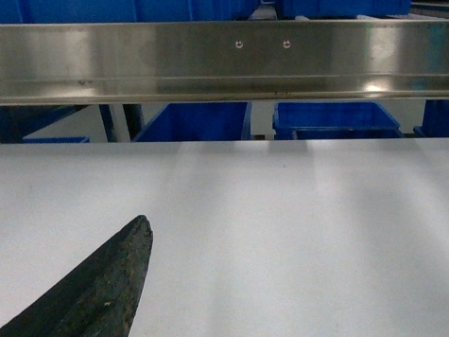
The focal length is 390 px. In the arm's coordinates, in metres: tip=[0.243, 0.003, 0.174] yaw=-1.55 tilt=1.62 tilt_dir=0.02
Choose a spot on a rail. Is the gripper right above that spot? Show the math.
Rail: pixel (269, 49)
Where the gripper would land: below the picture
Gap right in the picture ≈ -0.016 m
Gap up in the picture ≈ 0.383 m
Picture right, in the arm's axes = (cos(yaw), sin(yaw)) = (cos(-1.55), sin(-1.55)) = (0.021, -1.000)
Picture up, in the arm's axes = (-sin(yaw), cos(yaw)) = (1.000, 0.021)
Move = gap right · picture right + gap up · picture up = -0.016 · (0.021, -1.000) + 0.383 · (1.000, 0.021) = (0.383, 0.024) m
Target = tip + move = (0.243, 0.003) + (0.383, 0.024) = (0.626, 0.027) m
Distance to move = √(0.383² + 0.024²) = 0.384 m
Lined up (within 0.02 m)? 0.384 ≥ 0.02, so no
